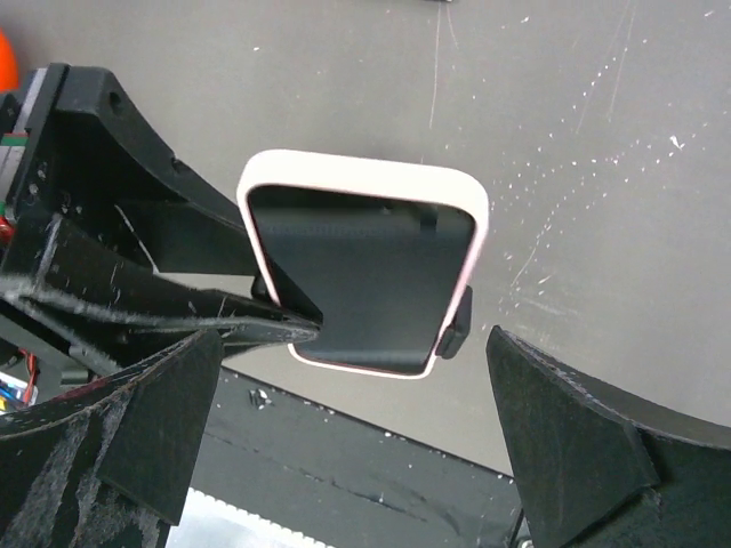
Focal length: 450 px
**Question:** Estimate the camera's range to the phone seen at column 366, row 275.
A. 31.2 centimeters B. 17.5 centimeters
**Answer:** B

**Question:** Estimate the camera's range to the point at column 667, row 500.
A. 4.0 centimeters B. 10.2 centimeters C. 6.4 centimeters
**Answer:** C

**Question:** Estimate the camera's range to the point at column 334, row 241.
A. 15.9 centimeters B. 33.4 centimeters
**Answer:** A

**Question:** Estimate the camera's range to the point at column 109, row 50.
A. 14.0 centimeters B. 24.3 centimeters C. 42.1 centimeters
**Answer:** C

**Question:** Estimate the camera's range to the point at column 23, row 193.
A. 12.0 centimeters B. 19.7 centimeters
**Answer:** A

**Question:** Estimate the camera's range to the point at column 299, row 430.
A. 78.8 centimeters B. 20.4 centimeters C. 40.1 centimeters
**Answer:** C

